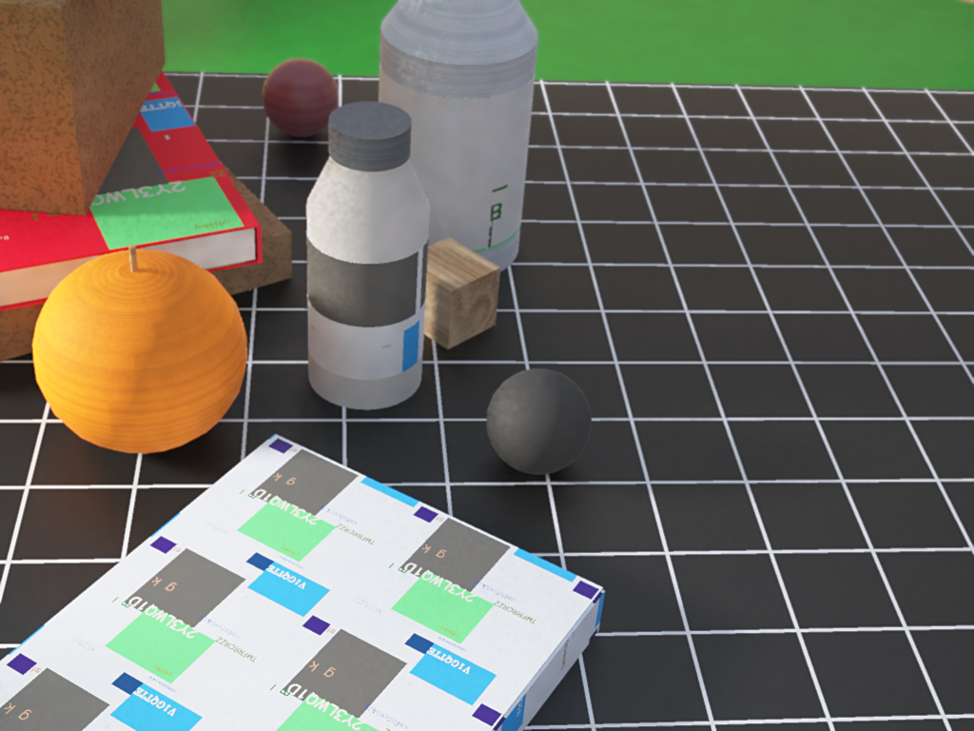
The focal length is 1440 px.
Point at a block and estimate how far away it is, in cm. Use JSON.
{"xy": [458, 293], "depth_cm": 59.5}
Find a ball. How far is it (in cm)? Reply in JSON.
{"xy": [300, 97], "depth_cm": 72.4}
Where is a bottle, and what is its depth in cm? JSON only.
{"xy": [367, 262], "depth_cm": 53.1}
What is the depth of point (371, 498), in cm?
50.1
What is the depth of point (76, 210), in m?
0.589
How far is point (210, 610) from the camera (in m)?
0.454
